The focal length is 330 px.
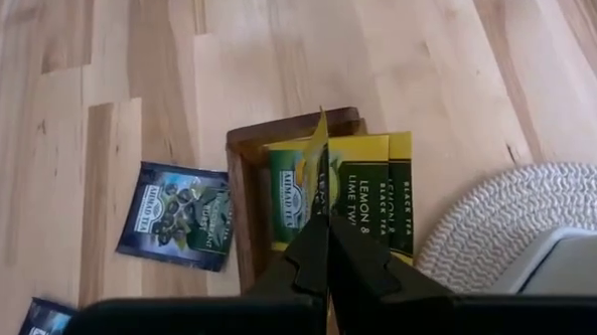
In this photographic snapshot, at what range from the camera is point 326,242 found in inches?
3.23

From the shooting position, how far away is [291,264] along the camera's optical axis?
0.228 ft

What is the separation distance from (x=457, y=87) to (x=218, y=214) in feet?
0.62

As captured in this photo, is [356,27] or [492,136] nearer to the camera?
[492,136]

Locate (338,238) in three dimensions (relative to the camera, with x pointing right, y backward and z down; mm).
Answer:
(10, -84, 18)

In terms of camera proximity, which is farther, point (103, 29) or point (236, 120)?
point (103, 29)

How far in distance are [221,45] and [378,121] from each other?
0.451 ft

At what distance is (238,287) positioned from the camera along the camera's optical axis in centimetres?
20.6

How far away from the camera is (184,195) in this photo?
223 millimetres

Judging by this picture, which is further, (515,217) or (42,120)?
(42,120)

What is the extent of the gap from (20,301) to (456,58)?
348mm

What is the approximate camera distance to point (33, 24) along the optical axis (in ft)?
0.95

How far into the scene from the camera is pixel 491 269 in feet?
0.60

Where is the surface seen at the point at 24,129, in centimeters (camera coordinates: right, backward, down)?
(-21.9, -25.9, -3.0)

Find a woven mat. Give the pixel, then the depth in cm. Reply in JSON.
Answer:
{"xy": [485, 221], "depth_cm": 19.3}

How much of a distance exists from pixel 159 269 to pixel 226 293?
0.05 m

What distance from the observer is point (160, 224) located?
219 millimetres

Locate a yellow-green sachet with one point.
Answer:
(322, 155)

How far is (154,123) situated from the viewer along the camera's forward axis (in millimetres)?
247
